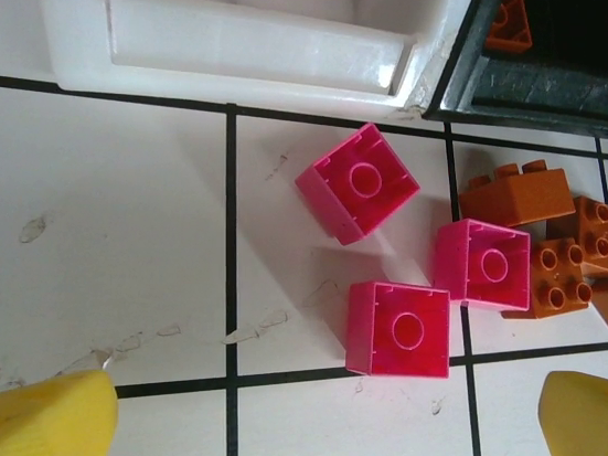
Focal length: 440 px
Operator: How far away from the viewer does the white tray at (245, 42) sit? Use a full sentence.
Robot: The depth of the white tray at (245, 42) is 131 mm.
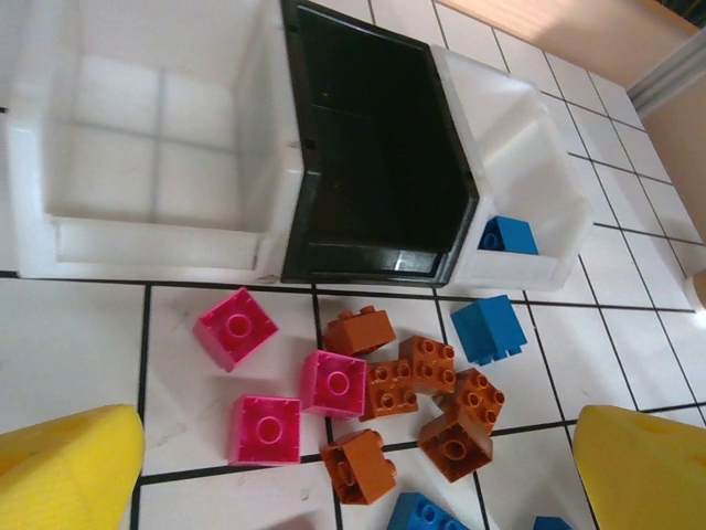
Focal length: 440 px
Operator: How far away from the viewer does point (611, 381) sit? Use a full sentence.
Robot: The depth of point (611, 381) is 384 mm.
